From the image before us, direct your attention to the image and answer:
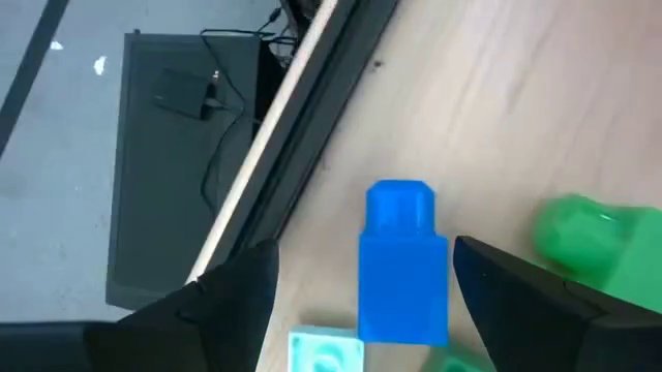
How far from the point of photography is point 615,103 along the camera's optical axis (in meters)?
0.135

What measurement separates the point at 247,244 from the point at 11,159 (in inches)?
56.53

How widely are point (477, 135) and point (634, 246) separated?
65mm

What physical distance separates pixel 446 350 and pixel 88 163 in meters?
1.277

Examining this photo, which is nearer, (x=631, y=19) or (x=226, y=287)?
(x=226, y=287)

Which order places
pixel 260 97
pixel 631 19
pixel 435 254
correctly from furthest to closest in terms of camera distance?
pixel 260 97 > pixel 631 19 > pixel 435 254

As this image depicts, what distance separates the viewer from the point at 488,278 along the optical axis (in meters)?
0.085

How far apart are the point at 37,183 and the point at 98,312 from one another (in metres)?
0.477

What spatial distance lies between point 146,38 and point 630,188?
635 millimetres

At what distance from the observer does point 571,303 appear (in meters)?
0.062

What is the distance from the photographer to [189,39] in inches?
20.85

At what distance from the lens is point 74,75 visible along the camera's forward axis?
109.2cm

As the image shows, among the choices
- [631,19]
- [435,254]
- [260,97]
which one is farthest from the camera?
[260,97]

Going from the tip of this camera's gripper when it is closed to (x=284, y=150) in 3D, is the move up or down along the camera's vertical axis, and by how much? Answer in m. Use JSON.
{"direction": "up", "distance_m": 0.035}

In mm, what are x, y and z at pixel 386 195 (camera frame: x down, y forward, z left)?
(2, 118, -18)

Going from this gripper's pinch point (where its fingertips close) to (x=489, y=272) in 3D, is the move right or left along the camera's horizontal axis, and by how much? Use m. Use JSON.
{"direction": "right", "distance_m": 0.029}

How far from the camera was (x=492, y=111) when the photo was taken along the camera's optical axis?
5.54 inches

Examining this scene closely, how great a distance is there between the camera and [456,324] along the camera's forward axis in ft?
0.474

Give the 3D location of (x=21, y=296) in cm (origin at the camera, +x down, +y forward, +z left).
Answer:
(35.4, 110.2, 103.8)

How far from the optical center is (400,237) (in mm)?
113

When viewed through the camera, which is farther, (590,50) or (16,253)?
(16,253)

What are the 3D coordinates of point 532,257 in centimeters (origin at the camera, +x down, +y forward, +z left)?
(2.9, 14.0, -8.3)

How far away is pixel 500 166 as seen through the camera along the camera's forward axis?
14.1 cm

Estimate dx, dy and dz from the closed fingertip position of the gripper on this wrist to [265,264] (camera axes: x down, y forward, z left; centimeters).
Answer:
(0.1, -1.8, 2.9)

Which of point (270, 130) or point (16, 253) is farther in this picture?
point (16, 253)

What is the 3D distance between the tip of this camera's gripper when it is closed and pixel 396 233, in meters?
0.013

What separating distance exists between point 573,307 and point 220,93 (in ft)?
1.777
